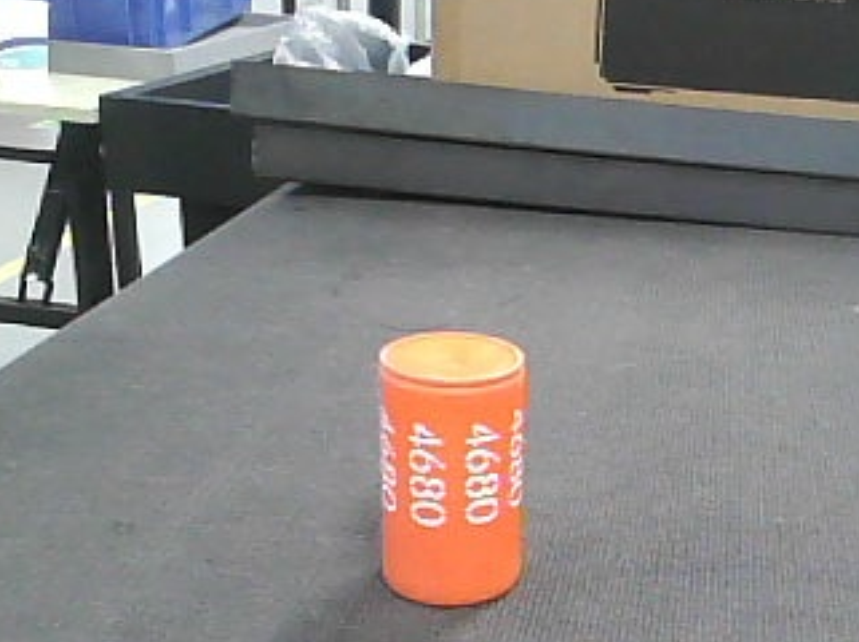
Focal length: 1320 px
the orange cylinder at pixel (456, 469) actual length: 8.8 centimetres
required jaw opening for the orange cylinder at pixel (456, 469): 4.4 centimetres
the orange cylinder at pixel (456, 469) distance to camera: 40.8 centimetres
